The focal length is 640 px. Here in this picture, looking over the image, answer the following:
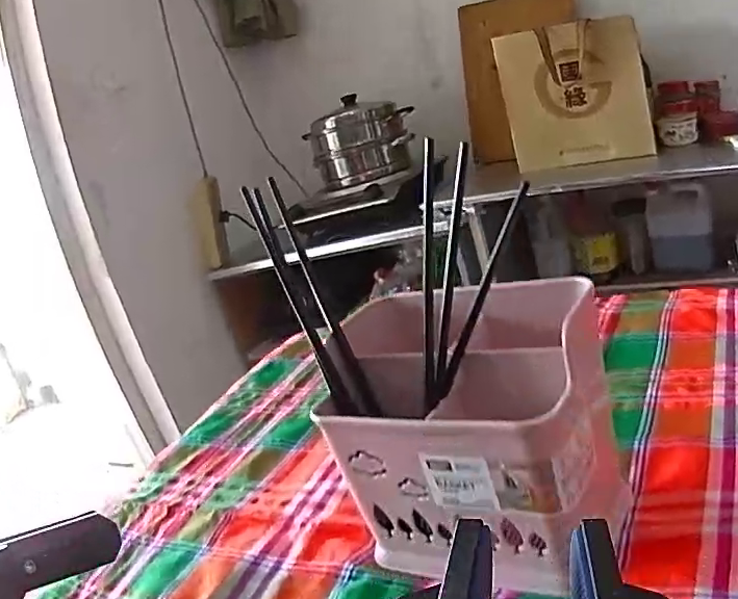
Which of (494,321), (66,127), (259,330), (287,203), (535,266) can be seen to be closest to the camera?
(494,321)

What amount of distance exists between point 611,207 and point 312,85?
95.2cm

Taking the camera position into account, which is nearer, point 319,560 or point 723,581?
point 723,581

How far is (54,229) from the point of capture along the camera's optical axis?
4.579 ft

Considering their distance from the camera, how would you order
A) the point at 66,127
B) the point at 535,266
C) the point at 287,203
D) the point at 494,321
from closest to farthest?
the point at 494,321
the point at 66,127
the point at 535,266
the point at 287,203

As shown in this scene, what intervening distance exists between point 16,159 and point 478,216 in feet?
3.660

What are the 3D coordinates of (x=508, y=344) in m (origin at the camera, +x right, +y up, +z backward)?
(0.080, -0.026, -0.363)

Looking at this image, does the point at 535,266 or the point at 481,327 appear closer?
the point at 481,327

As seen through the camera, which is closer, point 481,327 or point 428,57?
point 481,327

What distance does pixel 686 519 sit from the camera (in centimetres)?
30.8

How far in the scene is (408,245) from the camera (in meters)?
1.460

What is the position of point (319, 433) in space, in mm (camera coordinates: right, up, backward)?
(-47, -117, -566)

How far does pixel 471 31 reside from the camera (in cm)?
157.5

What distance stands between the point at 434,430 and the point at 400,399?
0.229 feet

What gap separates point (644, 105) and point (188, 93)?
114.1 centimetres

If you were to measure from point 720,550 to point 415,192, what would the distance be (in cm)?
125.8

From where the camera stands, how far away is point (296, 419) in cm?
60.2

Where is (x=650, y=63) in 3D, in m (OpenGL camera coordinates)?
(0.659, 0.607, -1.409)

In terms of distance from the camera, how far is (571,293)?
1.089ft

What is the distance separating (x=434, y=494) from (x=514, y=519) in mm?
45

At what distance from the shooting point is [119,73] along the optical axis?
1449mm

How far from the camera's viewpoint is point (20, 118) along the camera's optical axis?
1.316 meters

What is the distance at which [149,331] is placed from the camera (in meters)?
1.519
